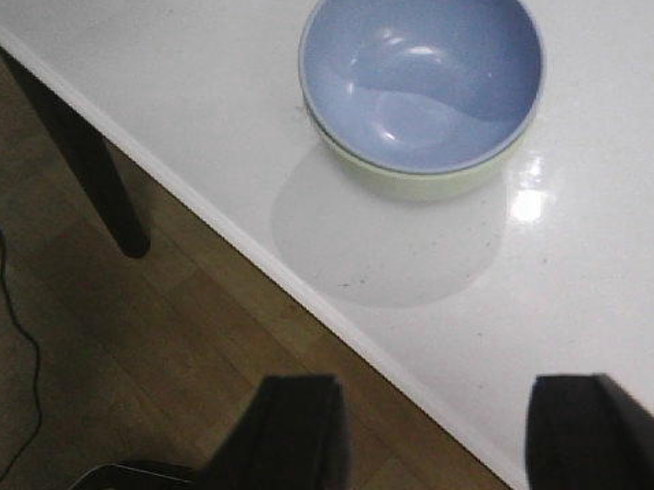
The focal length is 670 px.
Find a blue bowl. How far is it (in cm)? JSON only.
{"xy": [420, 69], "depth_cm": 42.8}
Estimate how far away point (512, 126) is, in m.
0.39
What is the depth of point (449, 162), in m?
0.40
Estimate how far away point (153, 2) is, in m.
0.49
